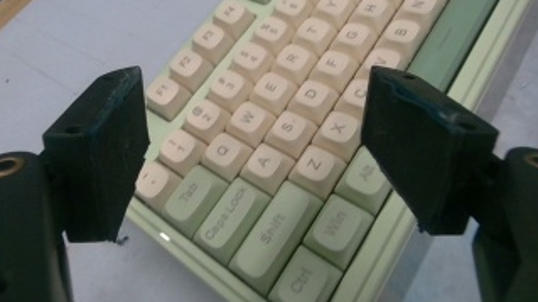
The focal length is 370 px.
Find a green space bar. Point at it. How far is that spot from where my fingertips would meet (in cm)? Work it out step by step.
Where the fingertips would meet: at (252, 101), depth ~ 10.8 cm
Green space bar: at (442, 51), depth ~ 15.6 cm
Ahead = object depth - fingertip depth = 15.6 - 10.8 = 4.8 cm
Right of the fingertips ~ 8.4 cm
Down from the fingertips ~ -2.3 cm
Straight-line distance = sqrt(ahead**2 + right**2 + down**2) = sqrt(4.8**2 + 8.4**2 + (-2.3)**2) = 9.9 cm
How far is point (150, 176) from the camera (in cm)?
16.1
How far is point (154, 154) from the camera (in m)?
0.17
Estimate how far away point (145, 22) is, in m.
0.28
